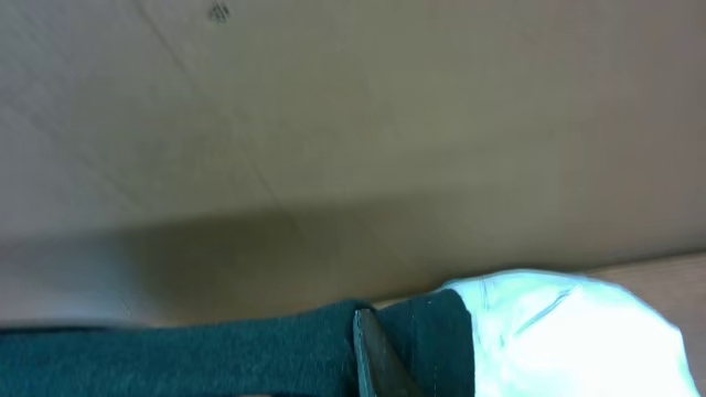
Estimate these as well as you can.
I'd like the distance from the camera to pixel (x=307, y=298). Roughly is fine. Answer in a sentence. I'd say 608 mm.
I'd like the distance from the camera to pixel (x=676, y=54). Roughly is fine. Answer in a sentence. I'd say 300 mm.
I'd like the distance from the camera to pixel (x=142, y=249). Roughly is fine. Answer in a sentence. I'd say 467 mm.
I'd like the distance from the camera to pixel (x=340, y=274). Roughly is fine. Answer in a sentence. I'd say 551 mm.
